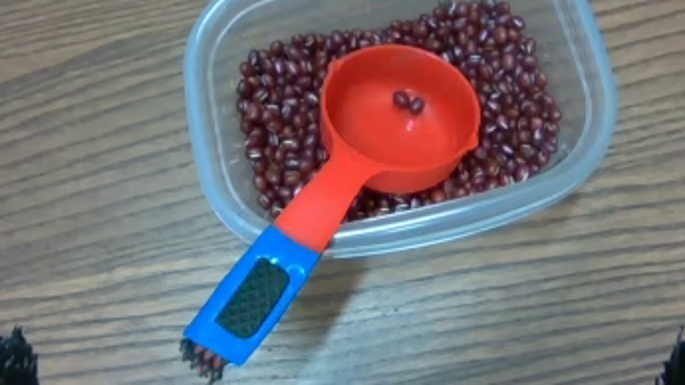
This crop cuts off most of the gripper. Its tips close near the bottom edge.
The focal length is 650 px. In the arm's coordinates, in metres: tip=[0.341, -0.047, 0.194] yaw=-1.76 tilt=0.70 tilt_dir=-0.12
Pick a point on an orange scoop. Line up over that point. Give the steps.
Orange scoop: at (433, 135)
Where the gripper would land: (379, 332)
Offset right in the picture ≈ 0.025 m
Offset up in the picture ≈ 0.081 m
Picture right, in the arm's axes = (cos(yaw), sin(yaw)) = (cos(-1.76), sin(-1.76)) = (-0.188, -0.982)
Picture up, in the arm's axes = (-sin(yaw), cos(yaw)) = (0.982, -0.188)
Move = offset right × picture right + offset up × picture up = 0.025 × (-0.188, -0.982) + 0.081 × (0.982, -0.188) = (0.075, -0.040) m
Target = tip + move = (0.341, -0.047) + (0.075, -0.040) = (0.416, -0.087) m
Distance to move = √(0.075² + (-0.040)²) = 0.085 m
Lined up before the move (within 0.02 m)? 0.085 ≥ 0.02, so no
